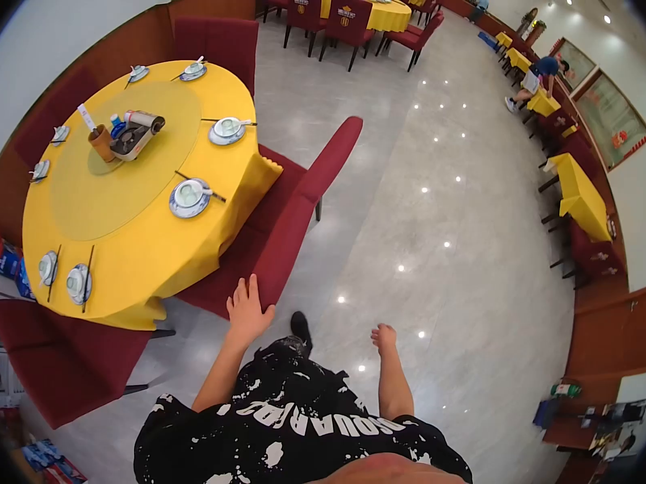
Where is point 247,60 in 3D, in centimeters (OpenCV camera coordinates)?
(-49.0, -116.8, 124.1)

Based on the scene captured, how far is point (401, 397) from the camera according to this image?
457mm

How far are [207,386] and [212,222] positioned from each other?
556mm

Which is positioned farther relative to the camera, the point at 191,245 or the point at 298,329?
the point at 298,329

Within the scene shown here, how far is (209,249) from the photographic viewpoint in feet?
2.566

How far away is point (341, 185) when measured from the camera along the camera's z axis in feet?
5.974

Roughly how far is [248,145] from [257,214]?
34.4cm

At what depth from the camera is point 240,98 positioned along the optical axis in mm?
989

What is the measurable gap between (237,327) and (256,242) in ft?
2.221

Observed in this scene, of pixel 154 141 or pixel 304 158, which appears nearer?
pixel 154 141

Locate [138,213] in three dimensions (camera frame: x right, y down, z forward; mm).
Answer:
(-720, -108, 777)

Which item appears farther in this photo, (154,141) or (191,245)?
(154,141)

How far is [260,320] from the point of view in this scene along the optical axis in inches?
20.11

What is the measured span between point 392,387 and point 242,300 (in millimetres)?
399

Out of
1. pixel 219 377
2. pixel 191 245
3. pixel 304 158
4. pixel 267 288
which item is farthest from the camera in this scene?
pixel 304 158

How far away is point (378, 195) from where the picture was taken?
6.035 ft

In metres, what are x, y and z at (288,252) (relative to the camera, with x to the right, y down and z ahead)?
(-0.086, 0.026, 0.614)

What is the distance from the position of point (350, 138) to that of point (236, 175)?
429 millimetres

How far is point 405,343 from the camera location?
1569 mm

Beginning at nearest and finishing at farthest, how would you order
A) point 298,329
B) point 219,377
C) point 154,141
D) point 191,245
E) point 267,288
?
1. point 219,377
2. point 267,288
3. point 191,245
4. point 154,141
5. point 298,329

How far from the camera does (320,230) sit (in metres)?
1.654

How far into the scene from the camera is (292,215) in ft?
2.096

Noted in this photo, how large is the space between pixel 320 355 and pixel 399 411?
103.2 centimetres
